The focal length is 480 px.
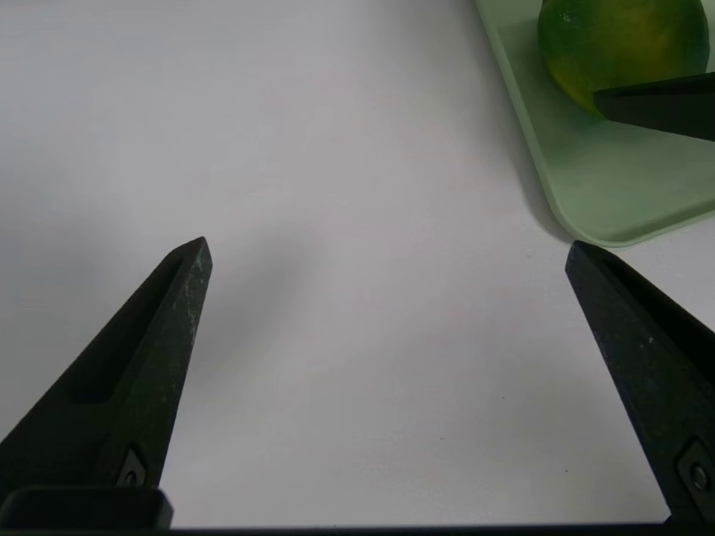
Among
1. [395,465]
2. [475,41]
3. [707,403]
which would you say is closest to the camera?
[707,403]

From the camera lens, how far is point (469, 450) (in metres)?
0.250

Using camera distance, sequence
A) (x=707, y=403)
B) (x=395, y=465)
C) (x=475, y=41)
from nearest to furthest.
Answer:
1. (x=707, y=403)
2. (x=395, y=465)
3. (x=475, y=41)

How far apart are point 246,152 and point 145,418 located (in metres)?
0.196

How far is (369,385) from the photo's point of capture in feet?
0.817

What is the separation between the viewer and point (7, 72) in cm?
25.0

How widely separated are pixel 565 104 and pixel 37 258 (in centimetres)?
29.4

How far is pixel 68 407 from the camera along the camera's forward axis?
0.072m

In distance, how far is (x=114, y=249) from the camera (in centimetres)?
24.6

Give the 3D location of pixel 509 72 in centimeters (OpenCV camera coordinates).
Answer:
(8.1, -10.4, 25.6)

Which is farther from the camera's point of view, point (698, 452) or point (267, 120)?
point (267, 120)

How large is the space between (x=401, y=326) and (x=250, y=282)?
82 mm

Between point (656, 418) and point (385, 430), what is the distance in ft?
0.569

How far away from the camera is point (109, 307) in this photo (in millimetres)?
243

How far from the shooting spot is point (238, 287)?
0.249m

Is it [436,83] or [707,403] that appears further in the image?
[436,83]

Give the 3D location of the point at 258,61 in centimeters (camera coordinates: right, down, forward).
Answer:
(-5.4, -11.2, 26.0)

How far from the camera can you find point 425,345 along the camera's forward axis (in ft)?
0.829

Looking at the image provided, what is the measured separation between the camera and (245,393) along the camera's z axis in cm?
24.4

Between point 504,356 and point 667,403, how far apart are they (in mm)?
173

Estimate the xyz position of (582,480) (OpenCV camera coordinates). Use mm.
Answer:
(119, 112, 253)

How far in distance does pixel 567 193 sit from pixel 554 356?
8.9 cm
